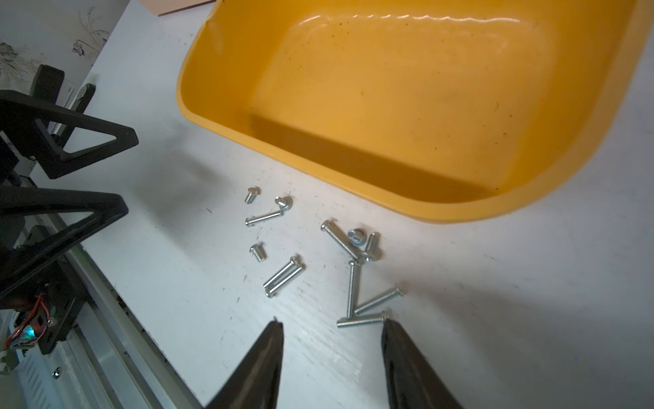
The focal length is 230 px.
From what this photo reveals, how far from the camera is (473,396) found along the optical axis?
0.115 meters

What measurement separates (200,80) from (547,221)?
0.252 metres

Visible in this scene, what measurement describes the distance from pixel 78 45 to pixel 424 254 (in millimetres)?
737

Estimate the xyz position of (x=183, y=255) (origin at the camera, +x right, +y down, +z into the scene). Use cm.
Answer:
(-13.7, 4.6, 21.6)

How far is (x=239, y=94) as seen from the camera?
0.227m

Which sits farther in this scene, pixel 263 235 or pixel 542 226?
pixel 263 235

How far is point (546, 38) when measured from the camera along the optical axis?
13.8 cm

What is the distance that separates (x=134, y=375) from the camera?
202 mm

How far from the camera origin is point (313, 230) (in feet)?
0.562

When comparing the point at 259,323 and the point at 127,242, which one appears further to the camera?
the point at 127,242

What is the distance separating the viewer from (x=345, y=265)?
156mm

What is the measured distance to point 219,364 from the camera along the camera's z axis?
0.568 feet

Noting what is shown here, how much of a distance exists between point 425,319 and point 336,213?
83mm

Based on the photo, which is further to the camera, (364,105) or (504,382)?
(364,105)

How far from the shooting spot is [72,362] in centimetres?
23.5

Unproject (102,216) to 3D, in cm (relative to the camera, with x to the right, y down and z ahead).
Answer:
(-15.3, 0.9, 15.5)

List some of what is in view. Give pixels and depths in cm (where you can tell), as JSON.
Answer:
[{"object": "screws", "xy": [287, 279], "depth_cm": 16.9}, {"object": "box", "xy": [424, 208]}]

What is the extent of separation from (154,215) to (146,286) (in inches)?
2.69
